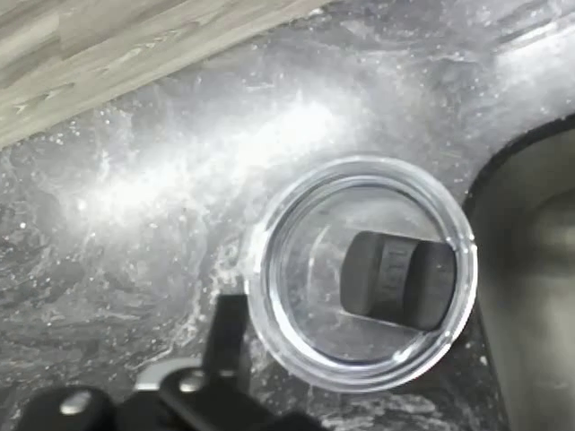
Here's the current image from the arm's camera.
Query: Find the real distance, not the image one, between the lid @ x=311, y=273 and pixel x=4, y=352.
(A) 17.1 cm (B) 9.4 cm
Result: (A)
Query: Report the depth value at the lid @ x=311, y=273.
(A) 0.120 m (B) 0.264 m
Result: (B)
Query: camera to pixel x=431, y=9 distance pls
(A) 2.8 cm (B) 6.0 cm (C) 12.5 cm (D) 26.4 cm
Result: (D)
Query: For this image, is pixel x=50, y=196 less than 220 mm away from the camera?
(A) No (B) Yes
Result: (A)
